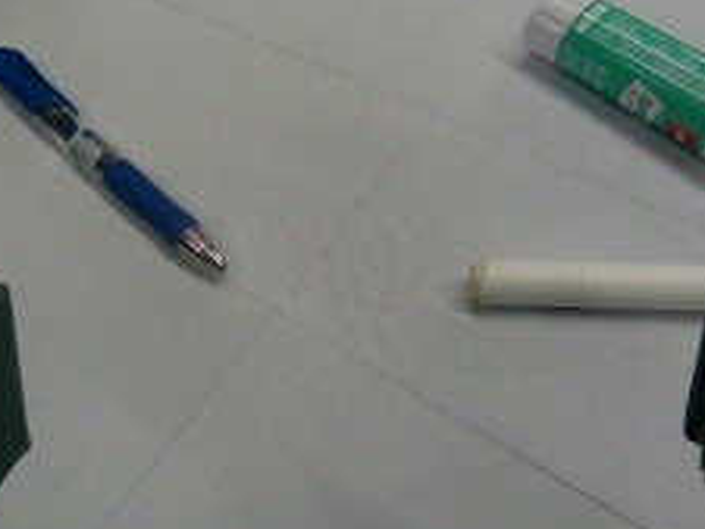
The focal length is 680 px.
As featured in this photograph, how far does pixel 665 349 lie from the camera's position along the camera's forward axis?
195 mm

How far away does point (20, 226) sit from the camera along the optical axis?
0.716 feet

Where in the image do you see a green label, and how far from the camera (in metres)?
(678, 82), 0.217 metres

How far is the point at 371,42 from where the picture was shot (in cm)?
26.0

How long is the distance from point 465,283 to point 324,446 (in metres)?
0.06

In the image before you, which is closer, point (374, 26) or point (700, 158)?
point (700, 158)

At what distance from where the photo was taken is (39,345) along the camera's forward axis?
195 millimetres

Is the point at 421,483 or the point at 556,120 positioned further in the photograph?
the point at 556,120

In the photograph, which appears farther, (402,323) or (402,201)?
(402,201)

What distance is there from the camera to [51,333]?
0.20 meters

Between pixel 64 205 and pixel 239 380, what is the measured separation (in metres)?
0.09

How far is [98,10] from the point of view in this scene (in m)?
0.28

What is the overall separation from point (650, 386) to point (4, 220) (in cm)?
20.4

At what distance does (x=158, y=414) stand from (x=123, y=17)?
0.17 m

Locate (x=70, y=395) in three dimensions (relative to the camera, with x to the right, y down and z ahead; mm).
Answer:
(-81, 38, 187)

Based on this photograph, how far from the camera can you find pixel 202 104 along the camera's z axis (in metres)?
0.24

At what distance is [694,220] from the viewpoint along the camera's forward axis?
217 millimetres

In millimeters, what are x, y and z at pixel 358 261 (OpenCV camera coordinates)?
(1, -1, 210)

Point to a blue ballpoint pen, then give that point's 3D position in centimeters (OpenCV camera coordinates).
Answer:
(98, 161), at (-8.5, -3.5, 22.0)
